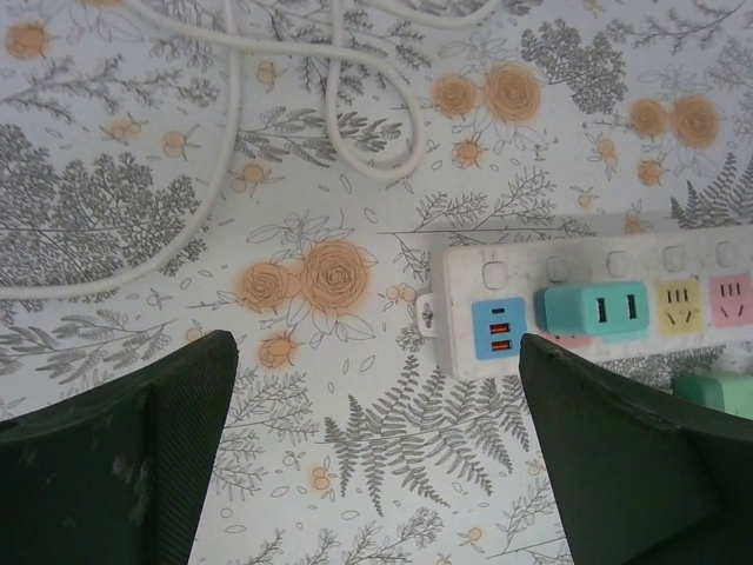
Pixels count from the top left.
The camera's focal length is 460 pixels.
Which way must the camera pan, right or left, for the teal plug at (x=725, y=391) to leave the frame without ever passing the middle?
left

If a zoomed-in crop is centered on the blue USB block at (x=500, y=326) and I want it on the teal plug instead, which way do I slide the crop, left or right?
right

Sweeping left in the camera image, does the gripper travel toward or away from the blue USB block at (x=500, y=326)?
away from

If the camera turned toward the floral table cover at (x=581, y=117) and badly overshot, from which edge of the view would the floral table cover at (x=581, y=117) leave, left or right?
left

